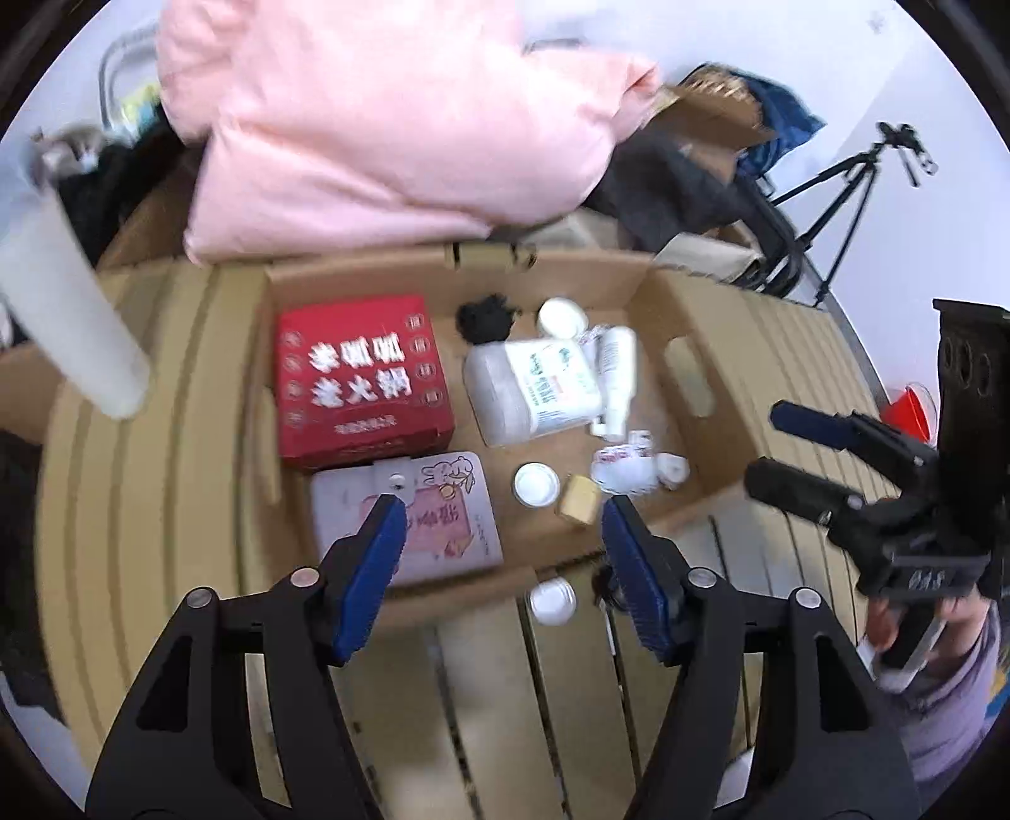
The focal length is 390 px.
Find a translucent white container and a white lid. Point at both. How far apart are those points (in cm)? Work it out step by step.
Translucent white container: pixel (534, 388), depth ≈ 24.0 cm
White lid: pixel (534, 485), depth ≈ 24.7 cm
Offset in the image plane ≈ 6.2 cm
Depth offset = 24.7 − 24.0 = 0.7 cm
Straight-line distance = √(offset in the image plane² + depth offset²) = √(6.2² + 0.7²) = 6.2 cm
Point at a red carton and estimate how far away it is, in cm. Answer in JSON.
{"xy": [363, 391], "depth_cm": 22.2}
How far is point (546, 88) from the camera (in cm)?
24.1
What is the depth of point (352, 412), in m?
0.21
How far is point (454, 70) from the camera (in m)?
0.20
